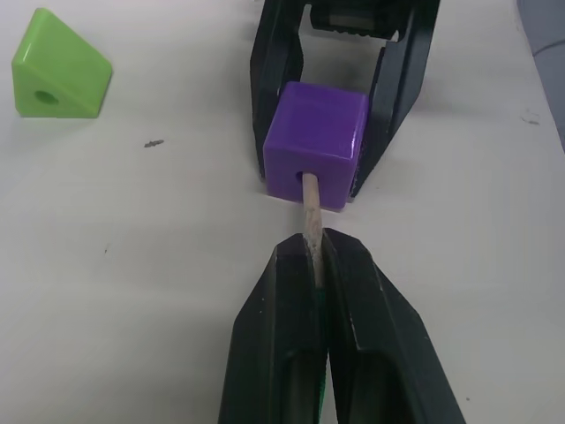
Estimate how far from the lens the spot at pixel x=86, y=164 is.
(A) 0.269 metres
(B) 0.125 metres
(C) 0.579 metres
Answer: B
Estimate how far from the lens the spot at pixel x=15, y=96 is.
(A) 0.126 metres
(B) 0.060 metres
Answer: A
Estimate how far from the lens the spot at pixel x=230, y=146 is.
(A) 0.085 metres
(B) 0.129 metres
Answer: B
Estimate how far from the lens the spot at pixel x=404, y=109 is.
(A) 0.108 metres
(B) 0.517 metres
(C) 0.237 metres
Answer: A
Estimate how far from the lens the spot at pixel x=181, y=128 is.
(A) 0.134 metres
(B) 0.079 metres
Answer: A
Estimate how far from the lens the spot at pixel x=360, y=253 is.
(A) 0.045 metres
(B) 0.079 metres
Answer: B
